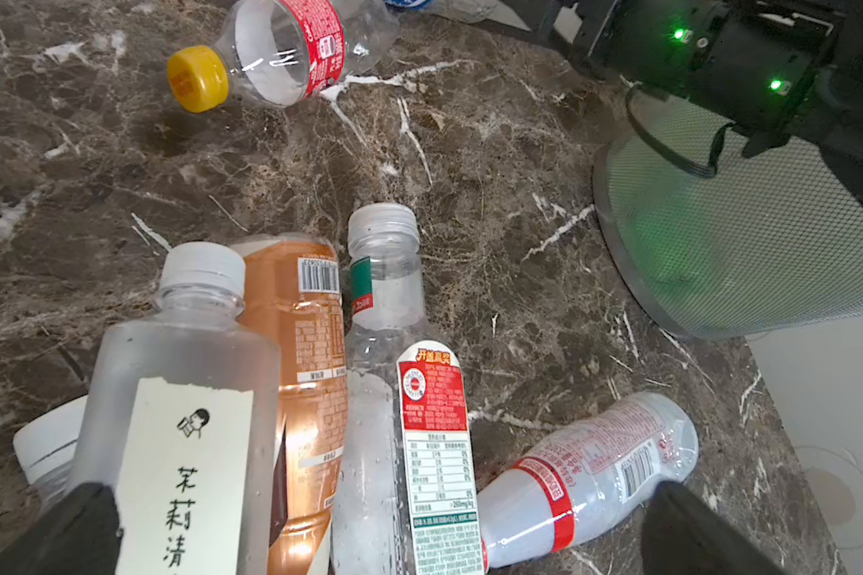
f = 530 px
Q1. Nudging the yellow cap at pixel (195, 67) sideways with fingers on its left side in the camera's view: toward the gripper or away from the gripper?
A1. toward the gripper

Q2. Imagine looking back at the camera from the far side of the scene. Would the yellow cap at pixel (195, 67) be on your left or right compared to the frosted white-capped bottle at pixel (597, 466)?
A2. right

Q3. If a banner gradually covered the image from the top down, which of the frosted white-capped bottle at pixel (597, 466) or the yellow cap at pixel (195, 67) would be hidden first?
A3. the yellow cap

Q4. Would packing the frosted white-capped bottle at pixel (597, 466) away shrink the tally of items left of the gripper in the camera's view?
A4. no

